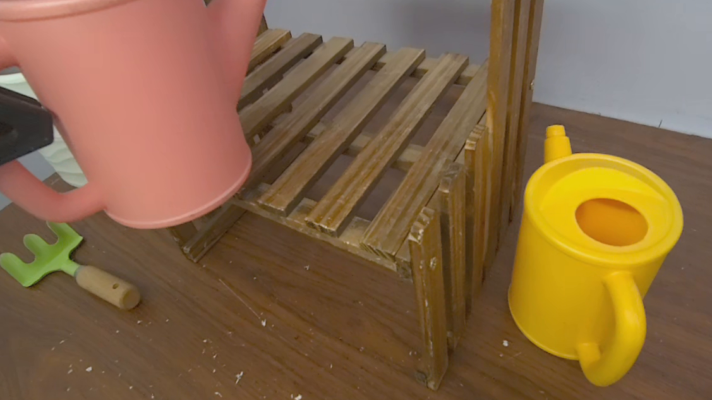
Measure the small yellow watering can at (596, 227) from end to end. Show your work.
Actual size ≈ 14.3 cm
Endpoints: (554, 354), (620, 159)
Size in pixels = √((620 − 554)² + (354 − 159)²) = 206 px
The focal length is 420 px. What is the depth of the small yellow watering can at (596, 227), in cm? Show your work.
Depth = focal length × actual size / size in pixels = 420 × 14.3 / 206 = 29.2 cm
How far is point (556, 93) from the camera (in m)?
0.556
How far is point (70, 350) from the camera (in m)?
0.415
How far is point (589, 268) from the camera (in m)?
0.258
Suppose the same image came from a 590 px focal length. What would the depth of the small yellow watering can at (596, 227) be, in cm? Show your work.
Depth = focal length × actual size / size in pixels = 590 × 14.3 / 206 = 41.0 cm
